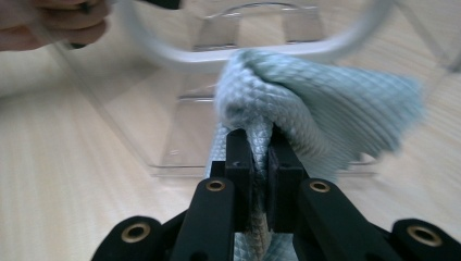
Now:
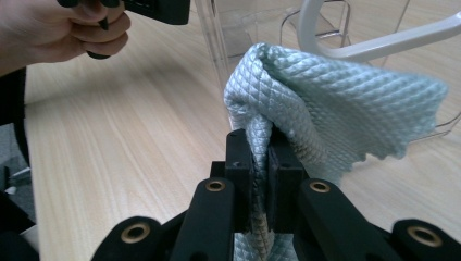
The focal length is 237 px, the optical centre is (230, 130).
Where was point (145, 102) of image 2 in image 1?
[118, 101]
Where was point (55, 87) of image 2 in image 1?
[20, 83]
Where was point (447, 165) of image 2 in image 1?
out of view
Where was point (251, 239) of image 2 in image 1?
moved
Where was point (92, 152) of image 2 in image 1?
[57, 156]
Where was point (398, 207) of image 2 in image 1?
hidden
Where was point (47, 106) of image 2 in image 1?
[9, 103]
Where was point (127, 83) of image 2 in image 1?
[100, 79]
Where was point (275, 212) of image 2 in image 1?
on the gripper
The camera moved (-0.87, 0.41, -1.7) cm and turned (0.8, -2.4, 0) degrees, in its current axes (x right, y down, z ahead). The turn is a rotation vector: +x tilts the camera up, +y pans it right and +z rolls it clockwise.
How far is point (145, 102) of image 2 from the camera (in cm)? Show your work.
Same point in image 1: (118, 101)
Lens distortion: small
Without the rotation = (118, 101) rotated by (-0.8, 2.4, 0) degrees = (130, 105)
Disparity in x = 130 − 145 = -15 px
Pixels from centre = 130 − 230 = -100 px
Depth = (focal length × move right − pixels from centre × move ahead) ÷ disparity = (237 × (-0.87) − (-100) × (-1.7)) ÷ (-15) = (-206.19 − 170) ÷ (-15) = -376.19 ÷ (-15) = 25.1 cm
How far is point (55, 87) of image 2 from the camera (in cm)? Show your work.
Same point in image 1: (20, 83)
Lens distortion: small
Without the rotation = (20, 83) rotated by (-0.8, 2.4, 0) degrees = (38, 88)
Disparity in x = 38 − 55 = -17 px
Pixels from centre = 38 − 230 = -192 px
Depth = (focal length × move right − pixels from centre × move ahead) ÷ disparity = (237 × (-0.87) − (-192) × (-1.7)) ÷ (-17) = (-206.19 − 326.4) ÷ (-17) = -532.59 ÷ (-17) = 31.3 cm
